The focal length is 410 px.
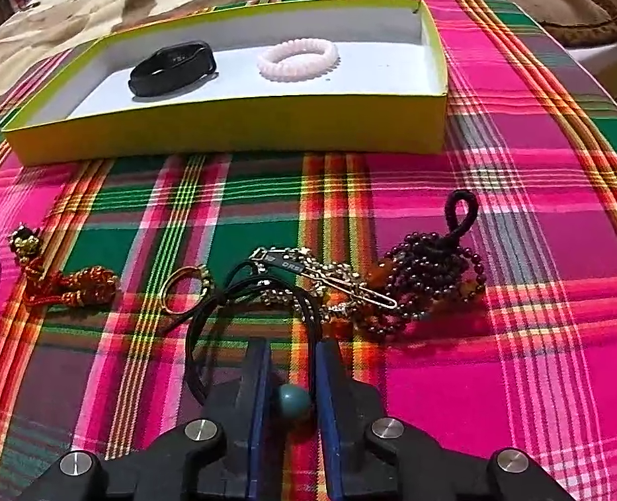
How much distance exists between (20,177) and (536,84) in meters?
0.358

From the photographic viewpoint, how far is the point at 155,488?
2.25 inches

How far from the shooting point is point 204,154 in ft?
0.680

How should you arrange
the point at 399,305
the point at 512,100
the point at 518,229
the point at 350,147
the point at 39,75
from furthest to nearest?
the point at 39,75 → the point at 512,100 → the point at 350,147 → the point at 518,229 → the point at 399,305

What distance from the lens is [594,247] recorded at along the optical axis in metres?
0.141

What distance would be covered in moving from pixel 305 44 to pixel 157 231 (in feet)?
0.584

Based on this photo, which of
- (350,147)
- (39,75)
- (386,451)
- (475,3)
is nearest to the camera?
(386,451)

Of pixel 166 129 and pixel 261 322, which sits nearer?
pixel 261 322

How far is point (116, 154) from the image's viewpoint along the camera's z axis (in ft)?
0.708

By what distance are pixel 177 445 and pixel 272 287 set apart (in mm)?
82

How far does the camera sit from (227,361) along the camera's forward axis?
133 mm

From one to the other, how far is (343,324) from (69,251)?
0.455 ft

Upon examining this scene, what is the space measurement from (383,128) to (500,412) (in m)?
0.128

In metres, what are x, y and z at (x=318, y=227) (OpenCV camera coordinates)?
(0.004, -0.010, 0.166)

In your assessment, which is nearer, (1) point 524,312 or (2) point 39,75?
(1) point 524,312

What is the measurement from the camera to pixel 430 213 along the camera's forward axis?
0.535 feet

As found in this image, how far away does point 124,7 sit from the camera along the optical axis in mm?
668

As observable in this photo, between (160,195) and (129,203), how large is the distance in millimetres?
18

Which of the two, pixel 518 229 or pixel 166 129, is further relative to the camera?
pixel 166 129

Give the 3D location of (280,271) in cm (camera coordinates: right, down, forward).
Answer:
(-1.1, 0.8, 15.2)

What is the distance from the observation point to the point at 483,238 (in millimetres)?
152

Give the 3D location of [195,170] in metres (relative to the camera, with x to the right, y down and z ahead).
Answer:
(-0.058, -0.041, 0.200)

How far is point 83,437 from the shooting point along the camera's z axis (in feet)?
0.385
